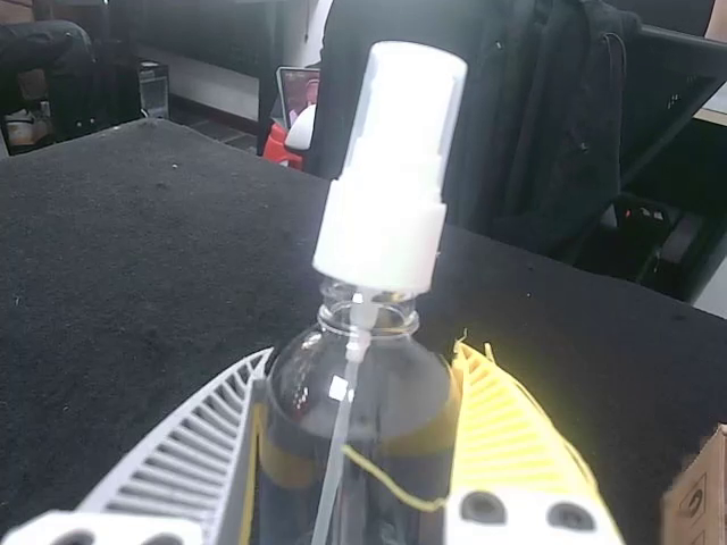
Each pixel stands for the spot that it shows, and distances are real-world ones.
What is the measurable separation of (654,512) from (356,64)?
1.925ft

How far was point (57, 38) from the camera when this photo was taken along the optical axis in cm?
170.2

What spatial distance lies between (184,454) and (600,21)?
0.585 metres

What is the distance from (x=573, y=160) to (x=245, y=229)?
37.6 centimetres

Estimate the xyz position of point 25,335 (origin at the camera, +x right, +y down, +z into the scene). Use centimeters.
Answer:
(-19.7, 4.2, 31.4)

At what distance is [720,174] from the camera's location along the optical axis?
49.84 inches

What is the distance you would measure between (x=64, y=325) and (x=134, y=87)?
2.056 metres

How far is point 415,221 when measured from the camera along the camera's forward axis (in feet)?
0.325

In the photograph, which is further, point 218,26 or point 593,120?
point 218,26

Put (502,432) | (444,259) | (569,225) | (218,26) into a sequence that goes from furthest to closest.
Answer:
(218,26) → (569,225) → (444,259) → (502,432)

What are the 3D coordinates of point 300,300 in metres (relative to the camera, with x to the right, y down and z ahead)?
(-0.037, 0.025, 0.378)

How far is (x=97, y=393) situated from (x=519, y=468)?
10.38 inches

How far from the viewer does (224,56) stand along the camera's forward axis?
7.249 feet

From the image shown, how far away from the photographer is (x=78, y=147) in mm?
528

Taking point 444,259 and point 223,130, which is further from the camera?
point 223,130

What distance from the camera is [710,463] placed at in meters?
0.222

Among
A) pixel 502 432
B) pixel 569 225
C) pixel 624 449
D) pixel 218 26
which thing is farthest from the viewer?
pixel 218 26

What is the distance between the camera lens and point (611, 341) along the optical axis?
1.298ft

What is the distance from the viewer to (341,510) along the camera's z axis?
0.323 ft

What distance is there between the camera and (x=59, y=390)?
285 millimetres

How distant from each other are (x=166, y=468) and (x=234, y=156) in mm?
518

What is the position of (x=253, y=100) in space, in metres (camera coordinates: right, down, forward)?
(-0.446, -0.767, 2.386)
